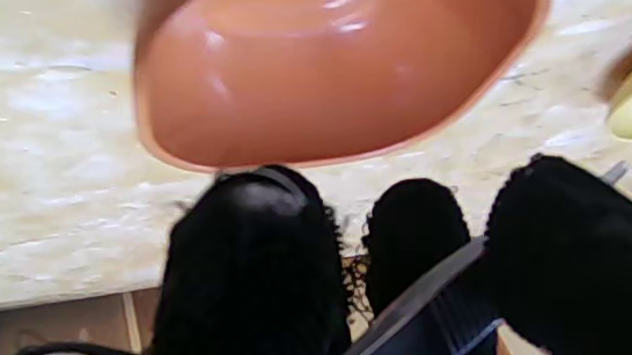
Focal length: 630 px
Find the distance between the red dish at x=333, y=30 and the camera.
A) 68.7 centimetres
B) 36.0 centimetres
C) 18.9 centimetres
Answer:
C
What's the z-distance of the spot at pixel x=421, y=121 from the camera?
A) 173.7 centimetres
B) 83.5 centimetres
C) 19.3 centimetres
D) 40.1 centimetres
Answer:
C
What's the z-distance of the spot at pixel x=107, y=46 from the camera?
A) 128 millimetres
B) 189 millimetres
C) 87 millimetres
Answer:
B
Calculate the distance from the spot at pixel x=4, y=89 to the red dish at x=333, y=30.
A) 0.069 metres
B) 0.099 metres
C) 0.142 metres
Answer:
B
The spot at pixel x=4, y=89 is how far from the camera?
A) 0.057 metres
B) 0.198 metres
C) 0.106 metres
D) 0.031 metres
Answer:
B
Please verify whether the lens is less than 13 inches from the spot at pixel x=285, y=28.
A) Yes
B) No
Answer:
A
